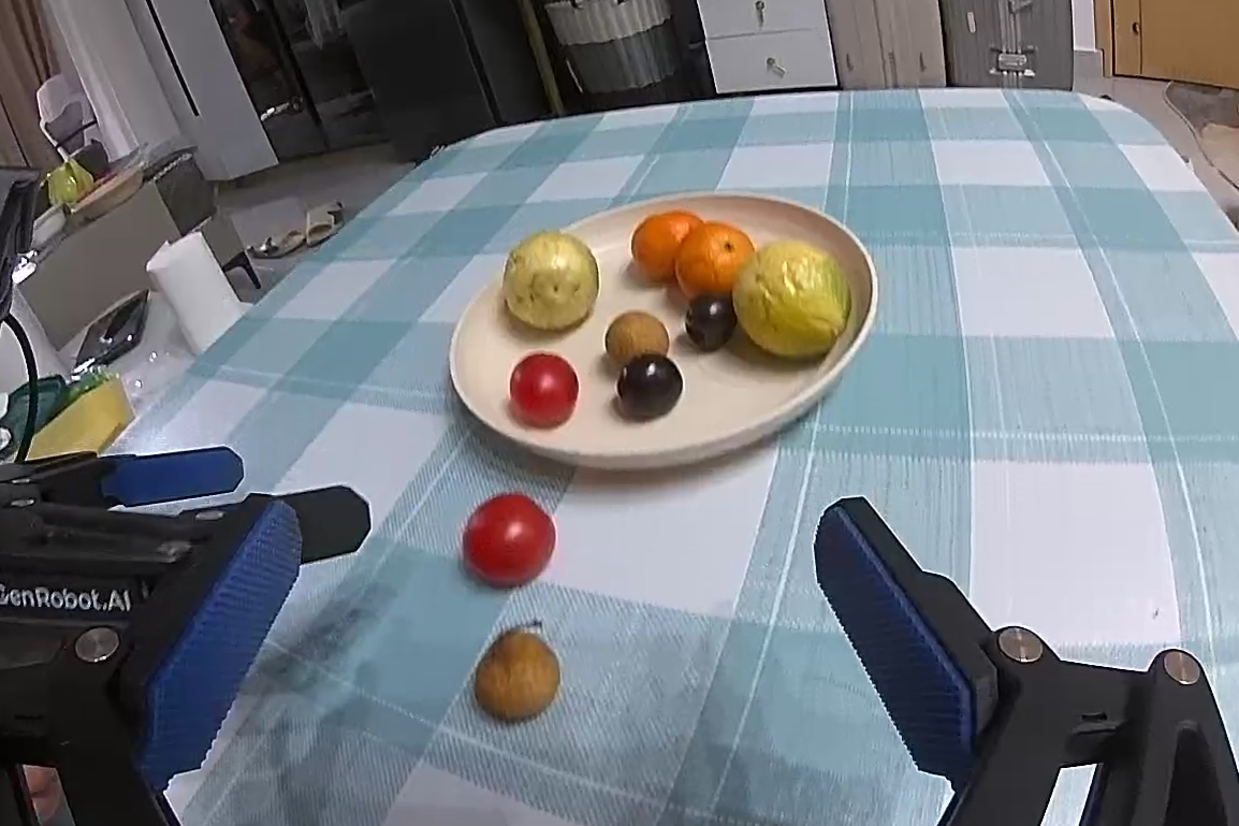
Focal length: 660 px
Give a pixel on a red tomato, and its distance along the optical axis in cm.
(509, 538), 22.5 centimetres
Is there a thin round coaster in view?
nope
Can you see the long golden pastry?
nope
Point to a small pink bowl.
not in view
